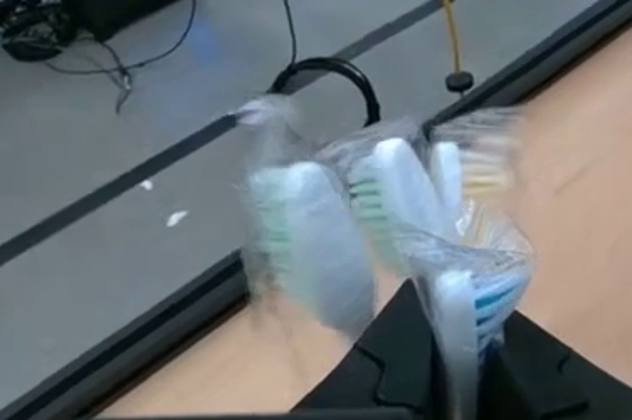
Let me know the depth of the wrapped toothbrush at (452, 318).
Around 3 inches.
